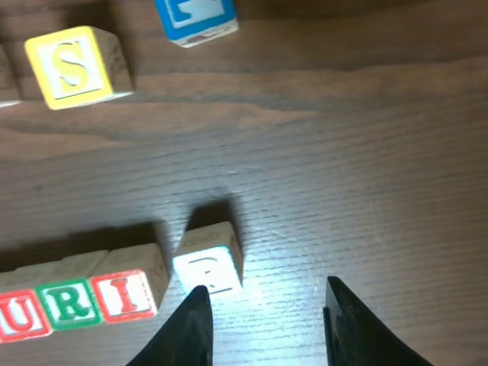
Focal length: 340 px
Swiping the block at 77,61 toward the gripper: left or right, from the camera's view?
right
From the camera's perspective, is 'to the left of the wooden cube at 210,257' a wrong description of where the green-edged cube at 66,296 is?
no
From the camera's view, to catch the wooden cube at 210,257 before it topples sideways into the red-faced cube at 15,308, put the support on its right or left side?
left
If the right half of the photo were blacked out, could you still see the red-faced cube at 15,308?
yes
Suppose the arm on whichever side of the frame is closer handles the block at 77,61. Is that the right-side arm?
no
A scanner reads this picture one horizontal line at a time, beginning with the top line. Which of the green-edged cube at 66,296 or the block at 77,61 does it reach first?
the block
